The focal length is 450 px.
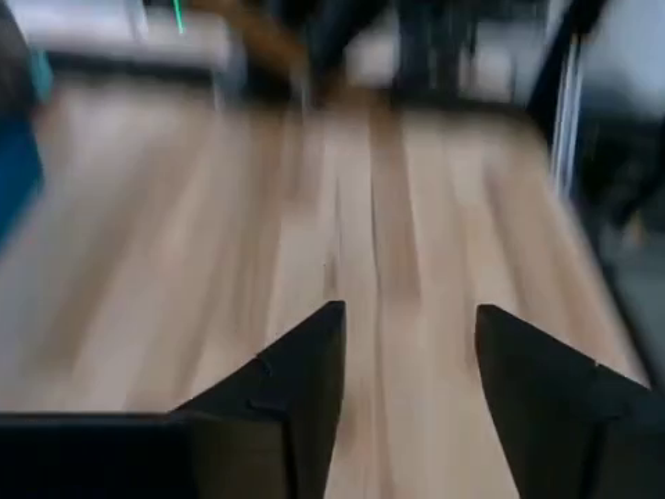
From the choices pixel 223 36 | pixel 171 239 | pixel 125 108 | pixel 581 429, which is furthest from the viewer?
pixel 223 36

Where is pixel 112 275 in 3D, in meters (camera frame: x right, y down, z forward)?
(-0.179, 0.021, 0.384)

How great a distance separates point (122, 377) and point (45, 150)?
0.918 feet

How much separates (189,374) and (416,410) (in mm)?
165

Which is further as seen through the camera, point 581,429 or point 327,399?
point 327,399

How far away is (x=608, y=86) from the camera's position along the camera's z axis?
59.2 centimetres

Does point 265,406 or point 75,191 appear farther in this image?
point 75,191

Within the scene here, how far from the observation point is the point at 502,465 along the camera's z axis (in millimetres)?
295

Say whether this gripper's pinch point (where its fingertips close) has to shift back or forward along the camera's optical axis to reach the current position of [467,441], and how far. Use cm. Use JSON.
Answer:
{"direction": "forward", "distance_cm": 19.7}

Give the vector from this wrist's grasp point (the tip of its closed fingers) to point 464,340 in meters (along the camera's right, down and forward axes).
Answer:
(0.088, 0.054, 0.248)

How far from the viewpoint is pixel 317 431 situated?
75mm

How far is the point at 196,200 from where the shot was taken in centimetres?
44.3

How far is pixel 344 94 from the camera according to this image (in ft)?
1.89

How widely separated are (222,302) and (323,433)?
0.30 metres

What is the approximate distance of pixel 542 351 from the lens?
7.5cm

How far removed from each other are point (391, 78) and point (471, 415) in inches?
17.35

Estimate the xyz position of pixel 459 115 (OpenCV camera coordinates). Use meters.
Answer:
(0.163, -0.171, 0.563)

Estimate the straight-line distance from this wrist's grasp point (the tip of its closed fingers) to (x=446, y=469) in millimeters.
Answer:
232

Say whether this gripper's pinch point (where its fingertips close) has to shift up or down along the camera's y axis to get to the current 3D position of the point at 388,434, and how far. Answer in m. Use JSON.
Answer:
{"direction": "down", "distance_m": 0.108}

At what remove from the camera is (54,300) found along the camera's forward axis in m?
0.37

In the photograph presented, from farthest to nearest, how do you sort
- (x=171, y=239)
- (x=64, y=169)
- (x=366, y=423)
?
(x=64, y=169)
(x=171, y=239)
(x=366, y=423)

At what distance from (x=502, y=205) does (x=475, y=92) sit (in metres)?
0.20

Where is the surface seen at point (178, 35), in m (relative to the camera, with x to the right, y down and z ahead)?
(-0.207, -0.289, 0.626)

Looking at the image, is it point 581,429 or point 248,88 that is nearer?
point 581,429

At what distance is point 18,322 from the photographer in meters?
0.35

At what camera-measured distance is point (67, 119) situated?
51.0cm

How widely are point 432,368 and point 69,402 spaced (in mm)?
255
